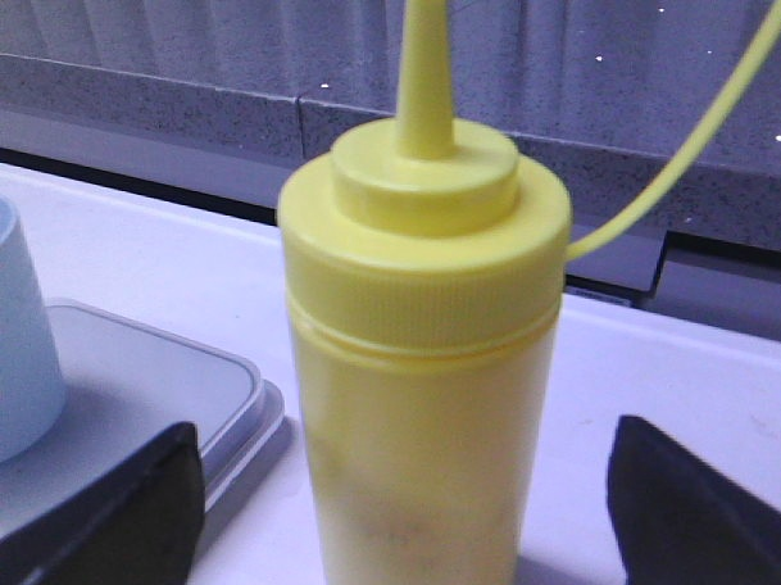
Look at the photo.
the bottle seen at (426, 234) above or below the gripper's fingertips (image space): above
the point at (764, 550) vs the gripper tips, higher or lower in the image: lower
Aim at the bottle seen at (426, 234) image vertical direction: up
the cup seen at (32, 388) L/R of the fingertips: left
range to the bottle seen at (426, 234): 4.5 inches
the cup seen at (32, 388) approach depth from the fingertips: 4.1 inches
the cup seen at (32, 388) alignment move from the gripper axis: 5.5 inches to the left, 1.7 inches down
